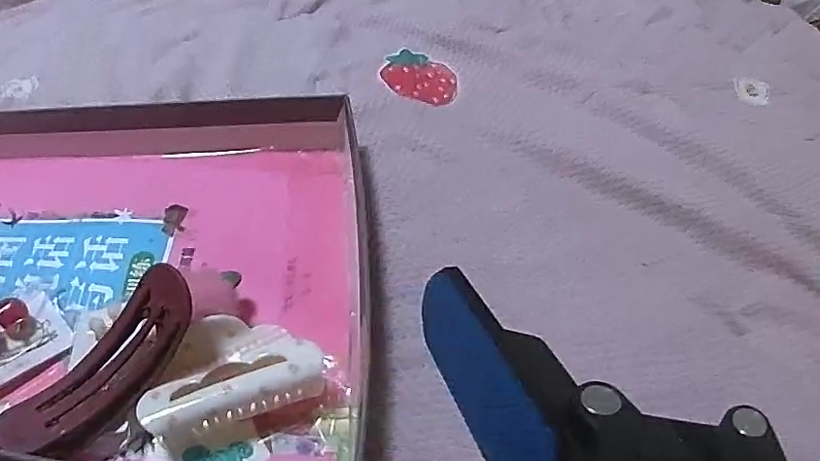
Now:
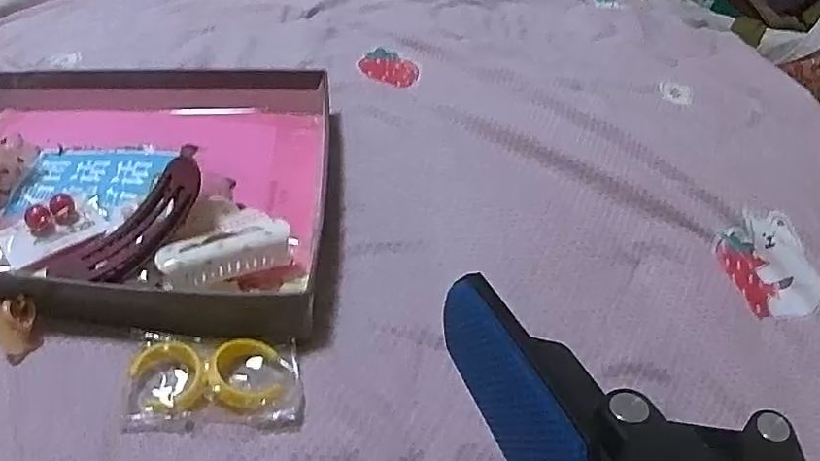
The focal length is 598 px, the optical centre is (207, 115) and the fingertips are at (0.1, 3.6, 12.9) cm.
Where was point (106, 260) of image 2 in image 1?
[71, 411]
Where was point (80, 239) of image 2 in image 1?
[38, 362]
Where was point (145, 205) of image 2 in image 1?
[119, 325]
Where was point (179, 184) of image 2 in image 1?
[162, 306]
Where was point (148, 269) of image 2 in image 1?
[128, 423]
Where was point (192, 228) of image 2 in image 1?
[186, 361]
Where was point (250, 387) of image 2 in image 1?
out of view
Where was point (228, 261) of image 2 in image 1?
[239, 405]
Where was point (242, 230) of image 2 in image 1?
[255, 360]
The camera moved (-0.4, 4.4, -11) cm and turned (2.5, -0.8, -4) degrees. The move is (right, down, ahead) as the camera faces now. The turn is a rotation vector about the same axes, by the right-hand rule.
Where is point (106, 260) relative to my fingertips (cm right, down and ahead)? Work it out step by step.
Match in image 1: (71, 411)
Lens distortion: too large to triangulate
Depth ~ 32.1 cm
Right of the camera ~ -5.6 cm
Down from the camera ~ 8.0 cm
From the fingertips = (right, down, depth) - fingertips = (-5.6, 8.0, 32.1) - (0.1, 3.6, 12.9) = (-5.7, 4.4, 19.2) cm
If I closed now, would that point be between the fingertips? no
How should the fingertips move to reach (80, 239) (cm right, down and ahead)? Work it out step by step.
Match in image 1: (38, 362)
Lens distortion: too large to triangulate
Depth ~ 36.4 cm
Right of the camera ~ -8.0 cm
Down from the camera ~ 7.8 cm
From the fingertips = (right, down, depth) - fingertips = (-8.0, 7.8, 36.4) - (0.1, 3.6, 12.9) = (-8.1, 4.2, 23.5) cm
If I closed now, would that point be between the fingertips? no
